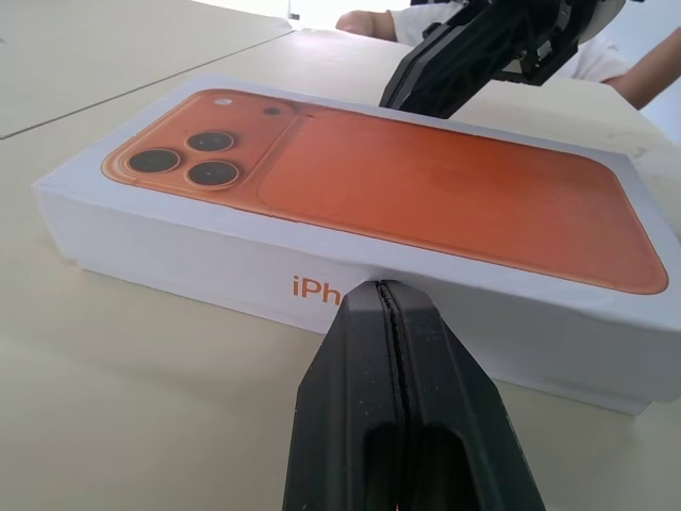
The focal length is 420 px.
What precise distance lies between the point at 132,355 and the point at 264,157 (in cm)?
7.1

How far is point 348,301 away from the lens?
0.287ft

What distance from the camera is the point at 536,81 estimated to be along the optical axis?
187 millimetres

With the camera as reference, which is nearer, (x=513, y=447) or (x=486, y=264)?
(x=513, y=447)

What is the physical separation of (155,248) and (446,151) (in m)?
0.100

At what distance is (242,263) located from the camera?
4.29 inches

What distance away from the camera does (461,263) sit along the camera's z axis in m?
0.099

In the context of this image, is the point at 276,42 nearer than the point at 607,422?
No

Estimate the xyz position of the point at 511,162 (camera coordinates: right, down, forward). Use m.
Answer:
(0.060, -0.033, 0.148)

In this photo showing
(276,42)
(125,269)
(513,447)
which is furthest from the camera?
(276,42)

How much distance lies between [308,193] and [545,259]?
6.5 centimetres

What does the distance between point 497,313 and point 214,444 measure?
73mm

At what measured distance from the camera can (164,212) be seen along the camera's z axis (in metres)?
0.107

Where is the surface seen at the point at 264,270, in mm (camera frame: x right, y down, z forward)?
(-20, 4, 109)

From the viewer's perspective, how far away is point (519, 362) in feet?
0.365

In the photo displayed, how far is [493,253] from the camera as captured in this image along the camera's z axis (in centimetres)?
10.3

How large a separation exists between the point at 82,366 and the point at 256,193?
0.065 meters

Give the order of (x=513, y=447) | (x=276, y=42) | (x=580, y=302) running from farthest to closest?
(x=276, y=42) > (x=580, y=302) > (x=513, y=447)

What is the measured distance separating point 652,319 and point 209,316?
116 millimetres

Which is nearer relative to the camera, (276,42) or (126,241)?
(126,241)

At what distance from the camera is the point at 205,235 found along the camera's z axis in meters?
0.105

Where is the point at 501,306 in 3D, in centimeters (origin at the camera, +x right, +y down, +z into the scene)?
(3.7, 1.2, 9.6)

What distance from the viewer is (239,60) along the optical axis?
15.73 inches
